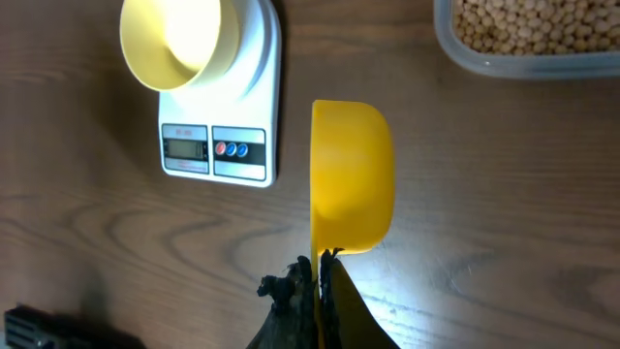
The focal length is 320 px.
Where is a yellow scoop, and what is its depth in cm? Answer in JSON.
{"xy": [352, 150], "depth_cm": 10.0}
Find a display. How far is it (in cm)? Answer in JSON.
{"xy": [186, 149], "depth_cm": 36.2}
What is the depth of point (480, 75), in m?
0.265
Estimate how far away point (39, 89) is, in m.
0.486
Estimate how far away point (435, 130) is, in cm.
28.0
